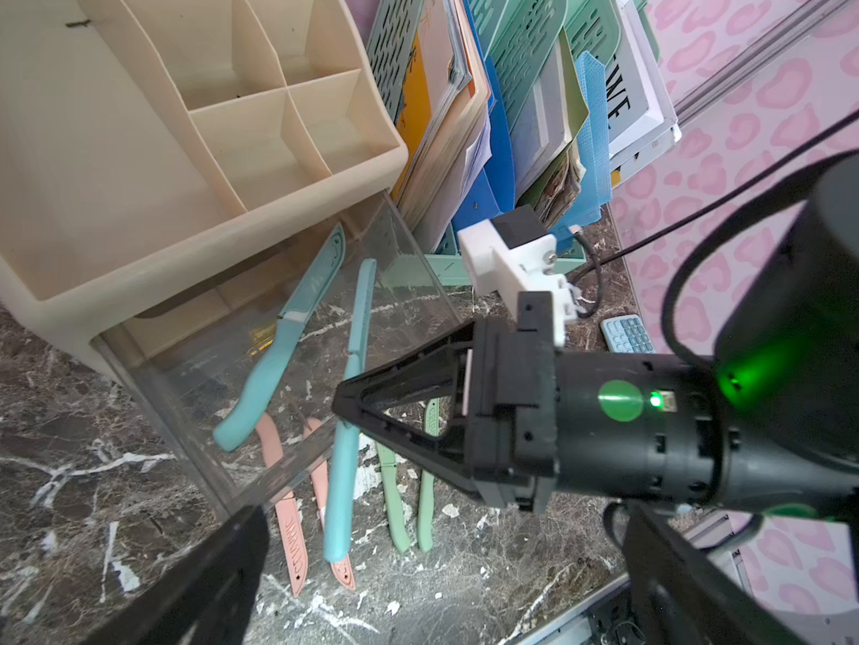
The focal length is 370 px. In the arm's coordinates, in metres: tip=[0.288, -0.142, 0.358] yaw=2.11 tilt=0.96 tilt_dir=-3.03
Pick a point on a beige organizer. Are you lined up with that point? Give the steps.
Beige organizer: at (150, 138)
Where the gripper would land if lowered straight down: (331, 498)
Error right in the image: about -0.114 m
Error up in the image: about 0.165 m
Image right, in the arm's axes = (cos(yaw), sin(yaw)) = (cos(2.11), sin(2.11)) = (-0.513, 0.858)
Image up, in the arm's axes = (-sin(yaw), cos(yaw)) = (-0.858, -0.513)
Move = error right * image right + error up * image up = -0.114 * (-0.513, 0.858) + 0.165 * (-0.858, -0.513) = (-0.083, -0.182) m
Target = tip + move = (0.288, -0.142) + (-0.083, -0.182) = (0.205, -0.324) m
Length of the move = sqrt((-0.083)^2 + (-0.182)^2) = 0.200 m
Lined up (within 0.02 m)? 0.200 >= 0.02, so no
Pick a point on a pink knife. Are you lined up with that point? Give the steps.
Pink knife: at (291, 532)
Where the gripper would land if lowered straight down: (331, 498)
Error right in the image: about 0.024 m (measured parallel to the ground, though from here the point appears left of the landing spot)
Error up in the image: about -0.041 m
Image right, in the arm's axes = (cos(yaw), sin(yaw)) = (cos(2.11), sin(2.11)) = (-0.513, 0.858)
Image up, in the arm's axes = (-sin(yaw), cos(yaw)) = (-0.858, -0.513)
Move = error right * image right + error up * image up = 0.024 * (-0.513, 0.858) + (-0.041) * (-0.858, -0.513) = (0.023, 0.042) m
Target = tip + move = (0.288, -0.142) + (0.023, 0.042) = (0.311, -0.100) m
Length of the move = sqrt(0.023^2 + 0.042^2) = 0.048 m
Lined up (within 0.02 m)? 0.048 >= 0.02, so no
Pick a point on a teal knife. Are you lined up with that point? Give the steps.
Teal knife: at (252, 406)
Where the gripper would land if lowered straight down: (331, 498)
Error right in the image: about -0.040 m
Error up in the image: about 0.047 m
Image right, in the arm's axes = (cos(yaw), sin(yaw)) = (cos(2.11), sin(2.11)) = (-0.513, 0.858)
Image up, in the arm's axes = (-sin(yaw), cos(yaw)) = (-0.858, -0.513)
Move = error right * image right + error up * image up = -0.040 * (-0.513, 0.858) + 0.047 * (-0.858, -0.513) = (-0.020, -0.058) m
Target = tip + move = (0.288, -0.142) + (-0.020, -0.058) = (0.268, -0.200) m
Length of the move = sqrt((-0.020)^2 + (-0.058)^2) = 0.061 m
Lined up (within 0.02 m)? 0.061 >= 0.02, so no
